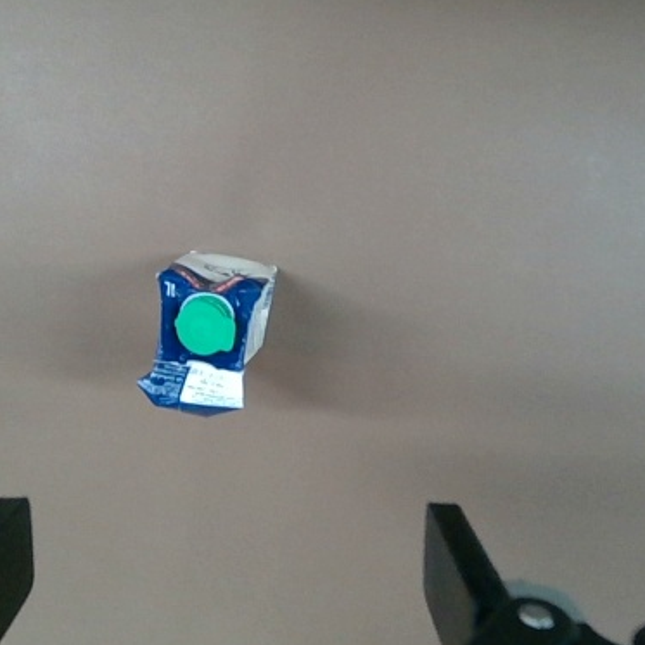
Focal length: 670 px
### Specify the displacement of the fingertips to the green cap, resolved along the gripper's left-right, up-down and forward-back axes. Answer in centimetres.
2.9 cm left, then 1.0 cm up, then 20.6 cm forward

